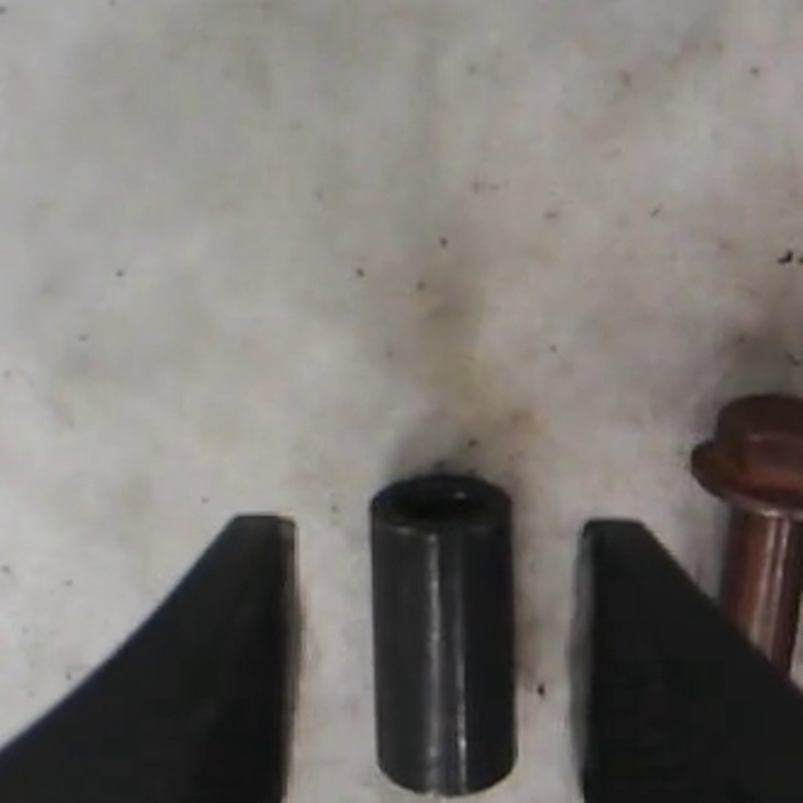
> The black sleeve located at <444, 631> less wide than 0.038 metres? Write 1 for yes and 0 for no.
1
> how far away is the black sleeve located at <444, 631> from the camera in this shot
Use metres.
About 0.142 metres
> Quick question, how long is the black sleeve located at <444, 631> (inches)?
About 1.5 inches
